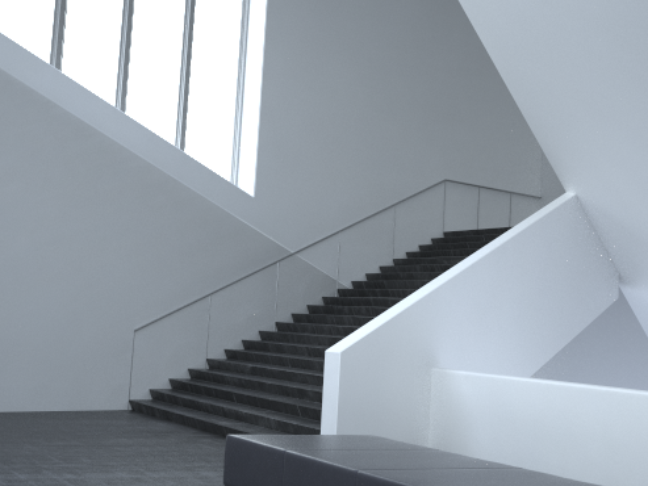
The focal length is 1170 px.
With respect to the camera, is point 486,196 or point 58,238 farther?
point 486,196

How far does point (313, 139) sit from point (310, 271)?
2.46 metres

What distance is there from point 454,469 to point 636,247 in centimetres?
970

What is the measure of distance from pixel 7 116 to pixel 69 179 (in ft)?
4.61

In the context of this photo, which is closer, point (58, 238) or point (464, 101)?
point (58, 238)

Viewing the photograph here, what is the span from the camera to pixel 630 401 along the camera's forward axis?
445 inches

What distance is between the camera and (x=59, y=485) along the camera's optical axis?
35.1ft

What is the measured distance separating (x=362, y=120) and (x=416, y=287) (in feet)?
13.1

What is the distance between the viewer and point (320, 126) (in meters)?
22.0

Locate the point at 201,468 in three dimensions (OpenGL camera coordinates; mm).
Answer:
(-1271, -2339, -12373)

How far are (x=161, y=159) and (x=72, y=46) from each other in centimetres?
234

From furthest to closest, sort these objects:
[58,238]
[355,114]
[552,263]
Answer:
1. [355,114]
2. [58,238]
3. [552,263]

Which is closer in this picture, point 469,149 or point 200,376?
point 200,376

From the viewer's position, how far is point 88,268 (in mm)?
18504

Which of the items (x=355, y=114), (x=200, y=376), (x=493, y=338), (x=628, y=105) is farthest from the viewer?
(x=355, y=114)

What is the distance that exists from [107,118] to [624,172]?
8.22 meters

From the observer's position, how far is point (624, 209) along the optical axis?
16661 mm

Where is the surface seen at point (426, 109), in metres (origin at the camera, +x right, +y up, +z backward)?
(2.13, 2.78, -24.07)

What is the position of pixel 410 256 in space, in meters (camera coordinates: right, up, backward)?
(1.75, -0.27, -23.46)

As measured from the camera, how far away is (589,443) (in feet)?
38.7

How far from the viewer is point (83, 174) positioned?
18.4m

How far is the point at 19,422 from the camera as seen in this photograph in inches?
634

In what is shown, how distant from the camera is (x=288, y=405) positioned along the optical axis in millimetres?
15505
